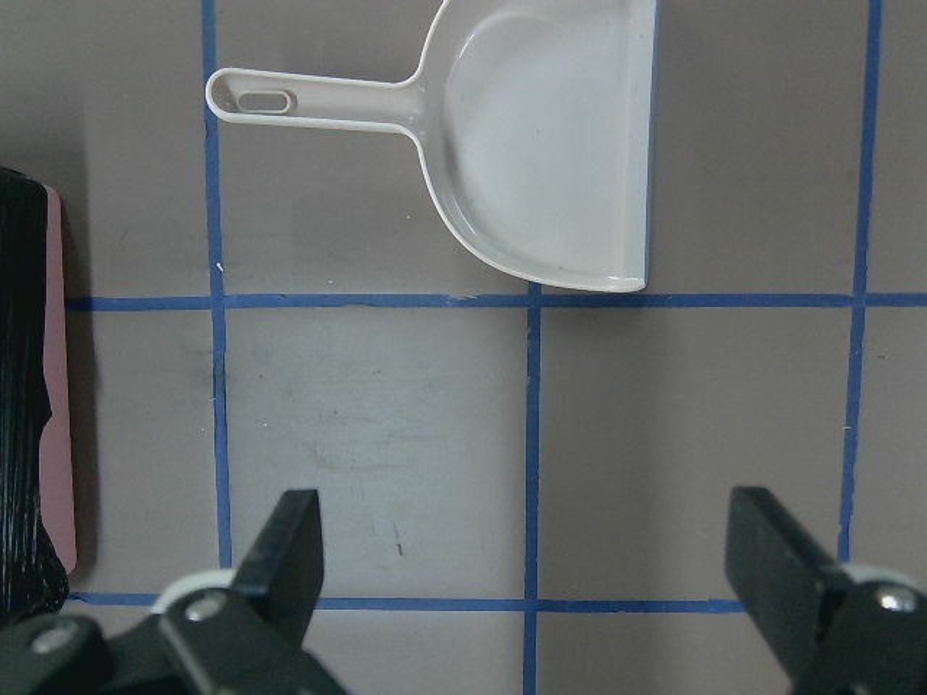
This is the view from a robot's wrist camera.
offset fingertips→the dustpan handle, gripper frame, all three axes
A) 0.154 meters to the left, 0.137 meters up, 0.304 meters forward
B) 0.154 meters to the left, 0.137 meters down, 0.304 meters forward
C) 0.154 meters to the right, 0.137 meters up, 0.304 meters forward
D) 0.154 meters to the right, 0.137 meters down, 0.304 meters forward

A) 0.154 meters to the left, 0.137 meters up, 0.304 meters forward

